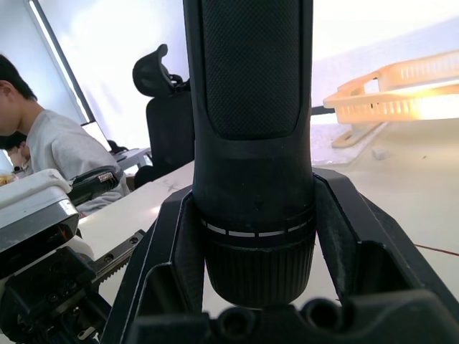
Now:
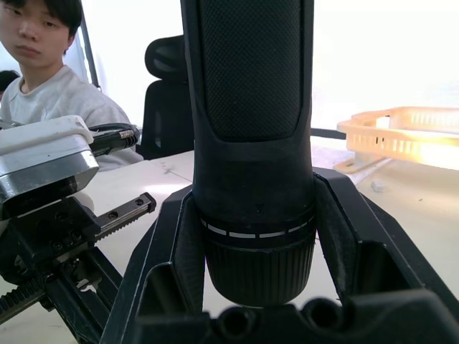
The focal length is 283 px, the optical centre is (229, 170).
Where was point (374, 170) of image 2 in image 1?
[373, 137]
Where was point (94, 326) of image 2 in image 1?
out of view
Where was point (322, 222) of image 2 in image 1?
on the gripper
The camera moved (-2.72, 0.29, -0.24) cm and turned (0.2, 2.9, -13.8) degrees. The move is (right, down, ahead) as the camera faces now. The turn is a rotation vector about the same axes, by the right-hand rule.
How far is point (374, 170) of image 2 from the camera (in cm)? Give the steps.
Same point in image 1: (373, 137)
Lens distortion: small
With the camera's turn undone = (373, 137) rotated by (-0.2, -2.9, 13.8) degrees = (359, 172)
Shift in x = 359 - 374 = -15 px
Pixels from centre = 359 - 229 = 130 px
Depth = (focal length * move right - pixels from centre * move ahead) / shift = (283 * (-2.72) - 130 * (-0.24)) / (-15) = (-769.76 - (-31.2)) / (-15) = -738.56 / (-15) = 49.2 cm
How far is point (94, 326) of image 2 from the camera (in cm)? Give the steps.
Same point in image 1: out of view, so can't triangulate
Depth: about 12.4 cm
